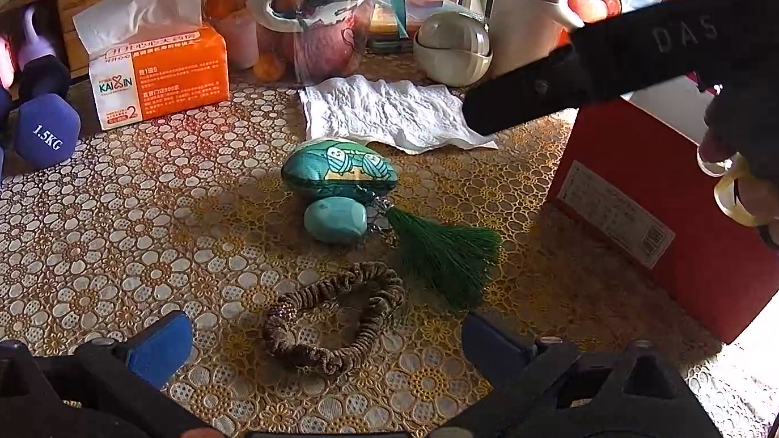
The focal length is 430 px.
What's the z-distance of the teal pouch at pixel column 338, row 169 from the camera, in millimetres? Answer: About 258 millimetres from the camera.
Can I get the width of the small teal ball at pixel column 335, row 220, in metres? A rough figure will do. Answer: roughly 0.04 metres
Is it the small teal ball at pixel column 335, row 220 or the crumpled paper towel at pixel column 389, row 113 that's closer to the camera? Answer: The nearer one is the small teal ball.
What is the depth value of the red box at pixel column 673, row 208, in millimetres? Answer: The red box at pixel column 673, row 208 sits about 217 millimetres away.
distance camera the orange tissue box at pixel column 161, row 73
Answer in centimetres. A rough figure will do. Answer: Roughly 34 centimetres.
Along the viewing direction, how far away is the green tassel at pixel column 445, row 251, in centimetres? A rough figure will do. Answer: It's about 24 centimetres away.
